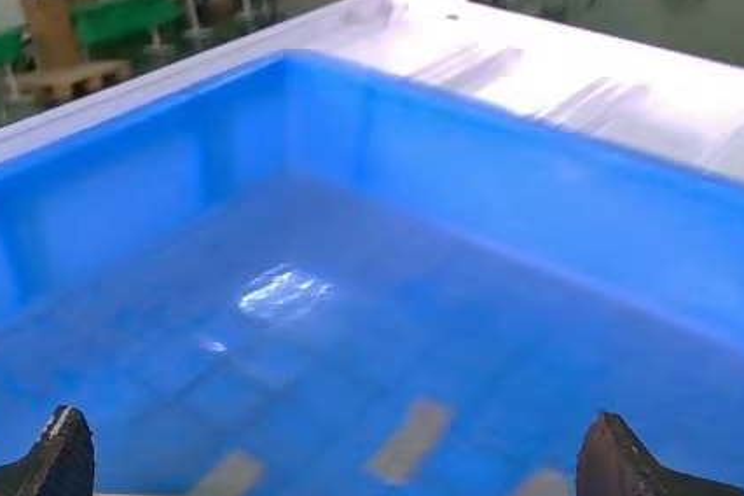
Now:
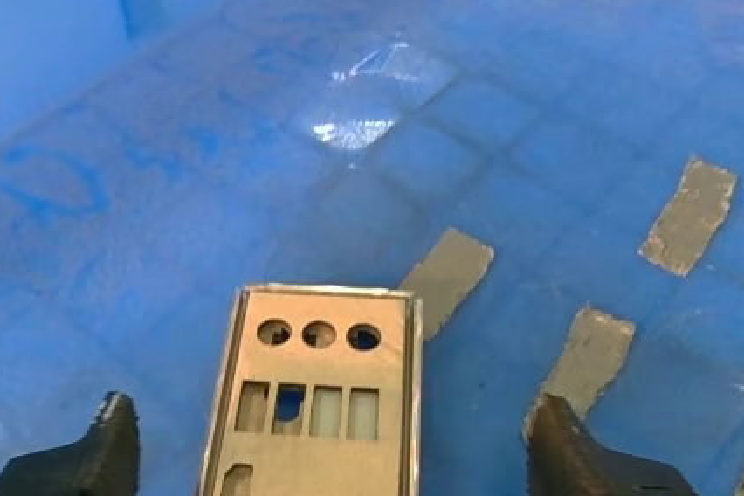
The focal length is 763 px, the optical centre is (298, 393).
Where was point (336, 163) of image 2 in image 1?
[158, 399]
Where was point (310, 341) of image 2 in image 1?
out of view
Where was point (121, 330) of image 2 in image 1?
out of view
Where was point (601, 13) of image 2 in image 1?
[375, 290]
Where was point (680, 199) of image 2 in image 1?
[405, 429]
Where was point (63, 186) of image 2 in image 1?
out of view
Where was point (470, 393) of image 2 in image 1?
out of view
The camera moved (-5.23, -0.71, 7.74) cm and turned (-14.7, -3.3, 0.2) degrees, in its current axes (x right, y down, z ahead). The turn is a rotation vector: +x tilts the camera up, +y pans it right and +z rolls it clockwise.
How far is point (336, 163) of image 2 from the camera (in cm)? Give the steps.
In image 1: (158, 399)
Lens distortion: small
Corrected for the turn = (158, 399) rotated by (14.7, 3.3, -0.2) degrees = (199, 200)
Parallax in x = 199 - 336 = -137 px
Pixels from centre = 199 - 298 = -99 px
Depth = (focal length * move right - pixels from centre * move ahead) / parallax = (763 * (-5.23) - (-99) * 7.74) / (-137) = (-3990.49 - (-766.26)) / (-137) = -3224.23 / (-137) = 23.5 cm
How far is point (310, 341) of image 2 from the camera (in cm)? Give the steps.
In image 1: out of view, so can't triangulate
Estimated depth ≈ 19.1 cm
